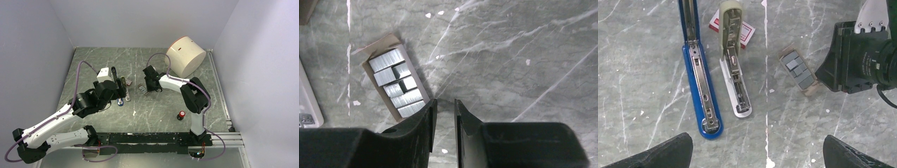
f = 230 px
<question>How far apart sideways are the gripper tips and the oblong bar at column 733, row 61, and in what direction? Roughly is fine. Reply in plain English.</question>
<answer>4cm left.</answer>
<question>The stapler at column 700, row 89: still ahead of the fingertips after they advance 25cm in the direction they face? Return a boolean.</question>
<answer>False</answer>
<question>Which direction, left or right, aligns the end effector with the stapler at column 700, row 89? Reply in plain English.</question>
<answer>The answer is left.</answer>
